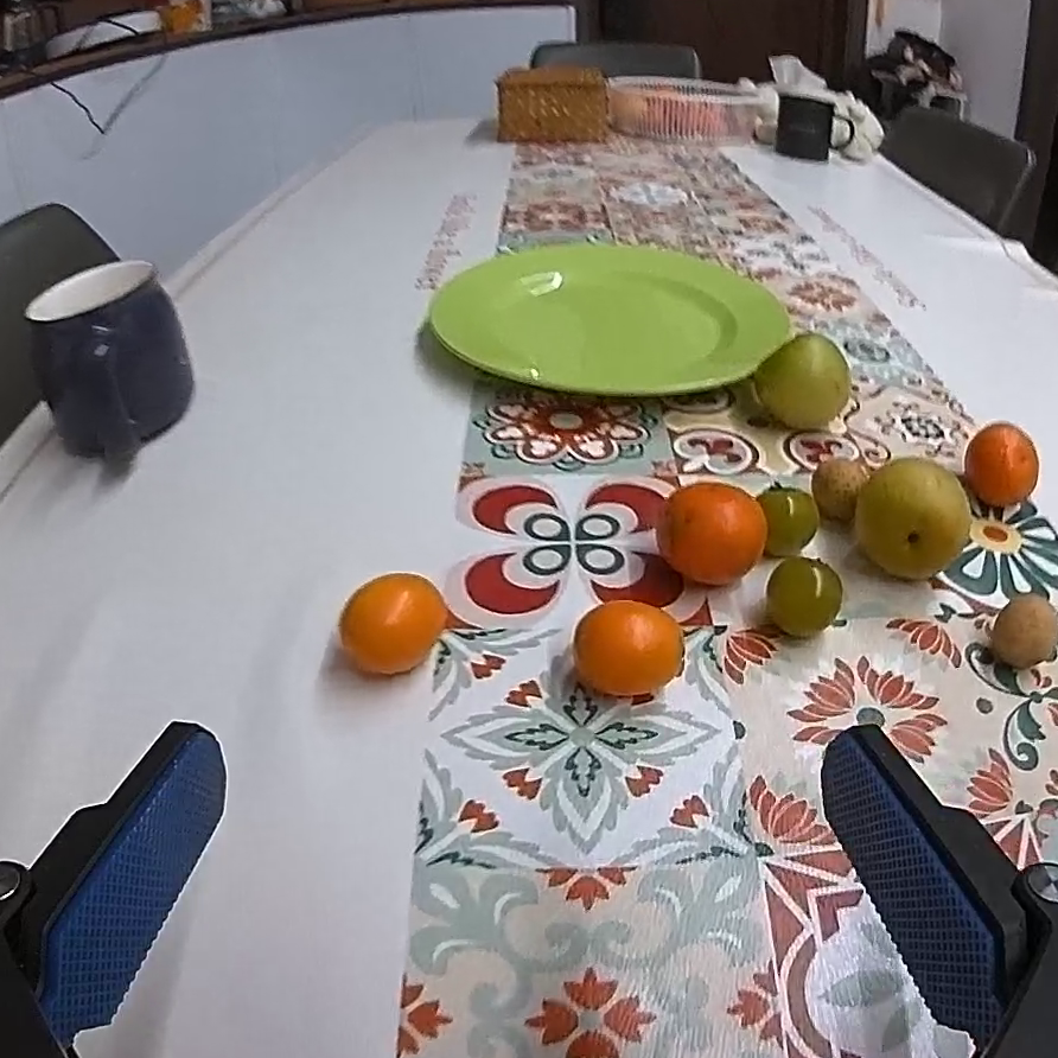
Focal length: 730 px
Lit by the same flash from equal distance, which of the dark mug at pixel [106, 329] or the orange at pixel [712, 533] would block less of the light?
The orange

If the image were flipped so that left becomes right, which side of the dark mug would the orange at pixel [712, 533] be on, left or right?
Left

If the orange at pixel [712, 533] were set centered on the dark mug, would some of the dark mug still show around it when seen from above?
Yes

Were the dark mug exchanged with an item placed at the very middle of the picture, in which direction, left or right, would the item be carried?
Left

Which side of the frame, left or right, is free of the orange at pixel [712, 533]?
Left

